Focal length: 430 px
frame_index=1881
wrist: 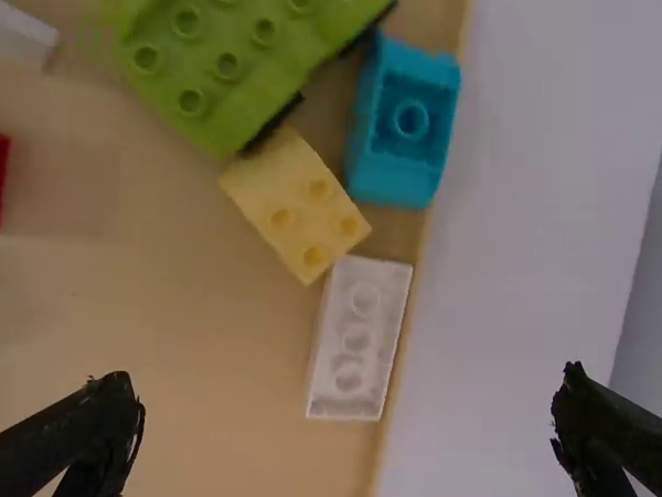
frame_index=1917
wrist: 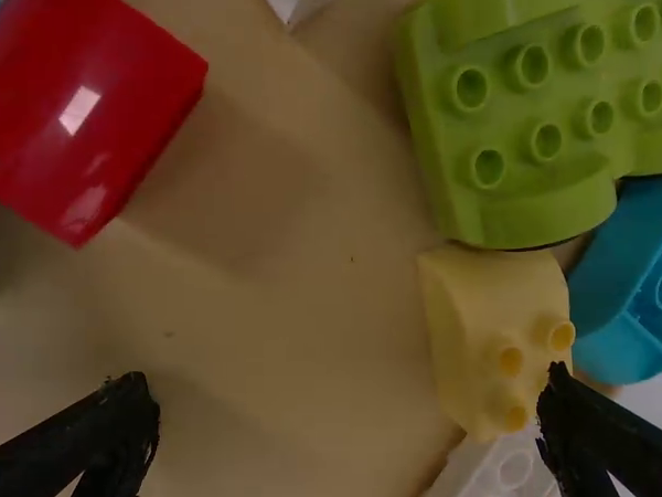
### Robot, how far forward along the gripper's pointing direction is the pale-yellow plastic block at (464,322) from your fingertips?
13 mm along the approach axis.

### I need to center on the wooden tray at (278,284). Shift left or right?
Easy: left.

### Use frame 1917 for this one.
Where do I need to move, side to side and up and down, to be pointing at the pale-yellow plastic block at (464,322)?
Go 28 mm right and 11 mm up.

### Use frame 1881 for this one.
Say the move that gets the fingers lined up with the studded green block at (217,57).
Jog 38 mm left and 66 mm up.

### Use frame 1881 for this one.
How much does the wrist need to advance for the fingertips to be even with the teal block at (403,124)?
That'd be 88 mm.

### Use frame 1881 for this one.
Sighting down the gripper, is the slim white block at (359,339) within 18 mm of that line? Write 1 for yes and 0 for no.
0

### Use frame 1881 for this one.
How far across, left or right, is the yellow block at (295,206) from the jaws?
16 mm left, more or less.

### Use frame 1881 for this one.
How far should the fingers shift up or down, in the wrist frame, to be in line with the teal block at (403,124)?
Jog 43 mm up.

